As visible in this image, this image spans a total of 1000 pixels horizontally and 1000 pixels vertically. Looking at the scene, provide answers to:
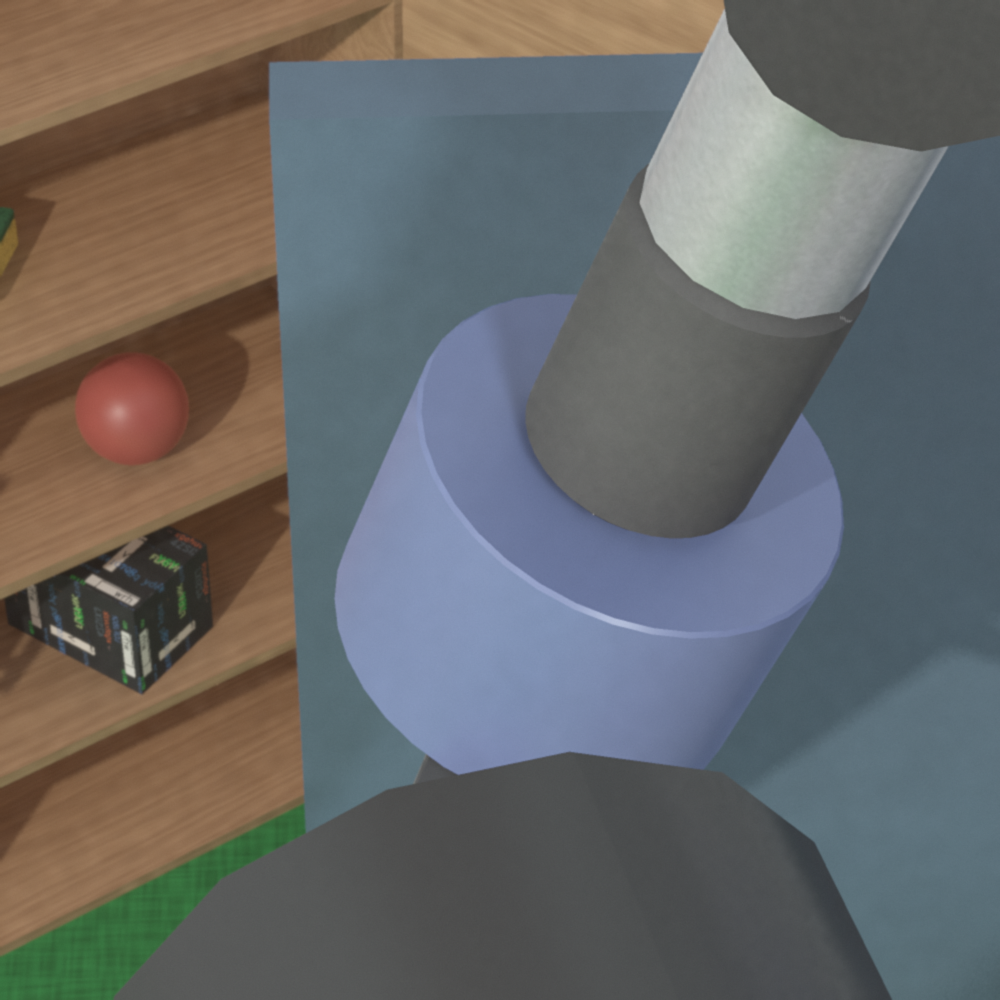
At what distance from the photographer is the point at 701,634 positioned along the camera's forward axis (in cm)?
47.7

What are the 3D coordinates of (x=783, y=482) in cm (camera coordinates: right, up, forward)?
(5.2, 0.3, 50.8)

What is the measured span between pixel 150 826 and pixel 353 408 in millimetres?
1327

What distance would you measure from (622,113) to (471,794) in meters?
0.311

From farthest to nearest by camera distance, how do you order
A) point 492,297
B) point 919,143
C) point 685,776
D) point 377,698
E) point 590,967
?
1. point 492,297
2. point 377,698
3. point 919,143
4. point 685,776
5. point 590,967

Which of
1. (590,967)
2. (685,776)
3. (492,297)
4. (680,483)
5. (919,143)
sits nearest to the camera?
(590,967)

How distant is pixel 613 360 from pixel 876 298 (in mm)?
141

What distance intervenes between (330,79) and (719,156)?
0.146m

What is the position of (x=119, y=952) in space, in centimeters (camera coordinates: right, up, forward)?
(-24.9, -29.6, 182.2)

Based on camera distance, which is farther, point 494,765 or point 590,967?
point 494,765

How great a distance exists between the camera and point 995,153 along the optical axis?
0.565m

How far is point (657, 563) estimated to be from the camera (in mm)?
484

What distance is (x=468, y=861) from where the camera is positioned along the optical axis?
10.05 inches

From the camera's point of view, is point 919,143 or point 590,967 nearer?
point 590,967

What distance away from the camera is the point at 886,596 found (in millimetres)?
650

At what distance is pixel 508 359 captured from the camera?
506mm

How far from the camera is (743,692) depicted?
1.654 ft

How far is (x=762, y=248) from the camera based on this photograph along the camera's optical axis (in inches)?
17.23

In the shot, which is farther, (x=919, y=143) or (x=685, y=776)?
(x=919, y=143)

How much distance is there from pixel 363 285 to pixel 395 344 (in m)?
0.017

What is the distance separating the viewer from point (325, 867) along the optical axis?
25.9cm

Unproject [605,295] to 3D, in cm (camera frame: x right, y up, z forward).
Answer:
(1.7, 3.4, 46.2)
